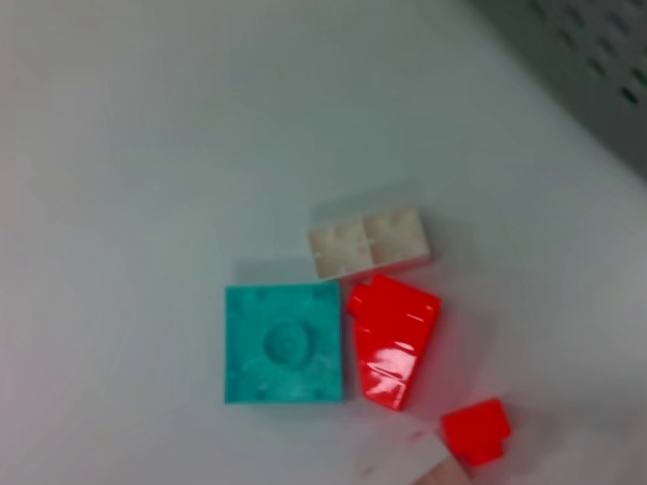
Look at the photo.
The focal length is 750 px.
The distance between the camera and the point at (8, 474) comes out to 212 mm.
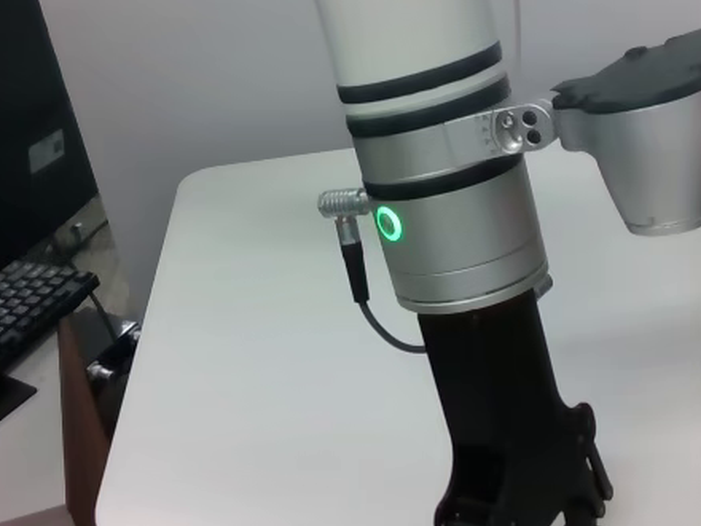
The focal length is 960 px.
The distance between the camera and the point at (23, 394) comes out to 939 mm.
